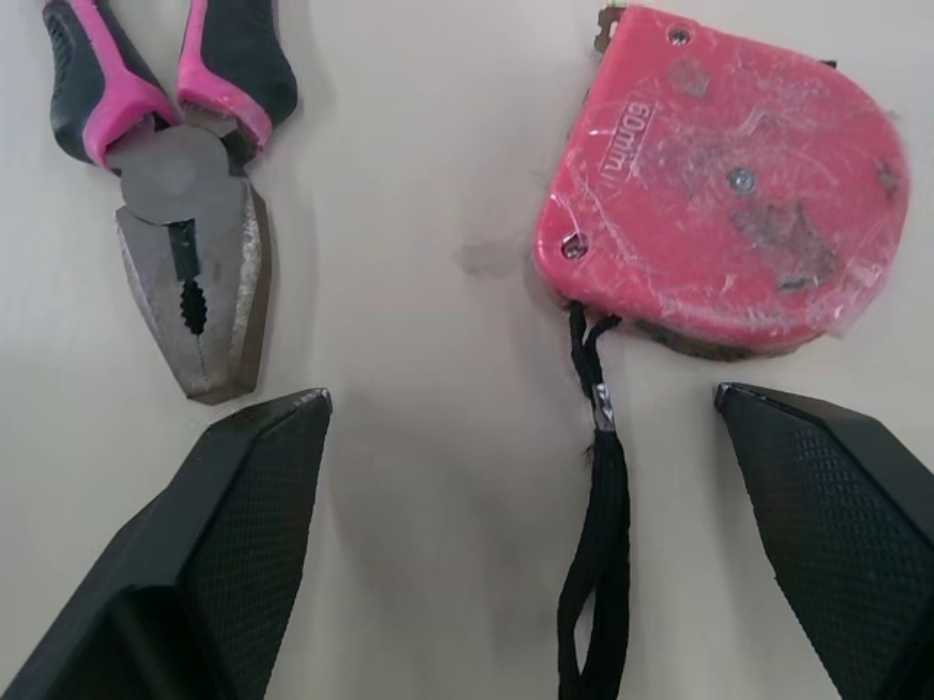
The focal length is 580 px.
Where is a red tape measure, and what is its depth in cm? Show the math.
Location: (730, 241)
Edges: (569, 138), (897, 247)
Apparent span = sqrt((897 - 569)^2 + (247 - 138)^2) = 346 px
Physical span: about 5.9 cm
Depth = focal length * physical span / apparent span = 580 * 5.9 / 346 = 9.9 cm
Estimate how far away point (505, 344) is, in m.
0.11
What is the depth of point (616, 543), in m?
0.10
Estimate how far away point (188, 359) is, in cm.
10.0
